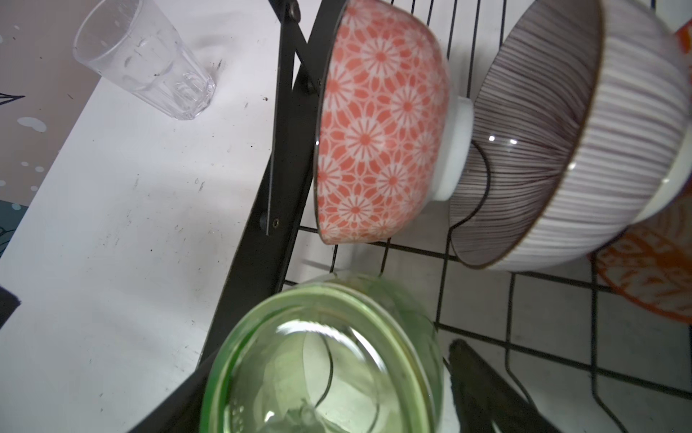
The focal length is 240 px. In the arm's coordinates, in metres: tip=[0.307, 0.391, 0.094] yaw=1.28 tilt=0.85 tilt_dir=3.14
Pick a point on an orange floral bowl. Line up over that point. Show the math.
Orange floral bowl: at (395, 127)
Where the gripper would land: (379, 330)
Error right in the picture ≈ 0.029 m
Error up in the picture ≈ 0.069 m
Picture right, in the arm's axes = (cos(yaw), sin(yaw)) = (cos(1.28), sin(1.28)) = (0.287, 0.958)
Picture up, in the arm's axes = (-sin(yaw), cos(yaw)) = (-0.958, 0.287)
Move = error right · picture right + error up · picture up = 0.029 · (0.287, 0.958) + 0.069 · (-0.958, 0.287) = (-0.058, 0.048) m
Target = tip + move = (0.307, 0.391) + (-0.058, 0.048) = (0.249, 0.439) m
Length of the move = √((-0.058)² + 0.048²) = 0.075 m
Already lined up (within 0.02 m)? 0.075 ≥ 0.02, so no
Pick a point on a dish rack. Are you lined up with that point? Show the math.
Dish rack: at (256, 278)
Where the gripper would land: (379, 330)
Error right in the picture ≈ -0.062 m
Error up in the picture ≈ 0.030 m
Picture right, in the arm's axes = (cos(yaw), sin(yaw)) = (cos(1.28), sin(1.28)) = (0.287, 0.958)
Picture up, in the arm's axes = (-sin(yaw), cos(yaw)) = (-0.958, 0.287)
Move = error right · picture right + error up · picture up = -0.062 · (0.287, 0.958) + 0.030 · (-0.958, 0.287) = (-0.047, -0.051) m
Target = tip + move = (0.307, 0.391) + (-0.047, -0.051) = (0.260, 0.340) m
Length of the move = √((-0.047)² + (-0.051)²) = 0.069 m
Lined up (within 0.02 m)? 0.069 ≥ 0.02, so no
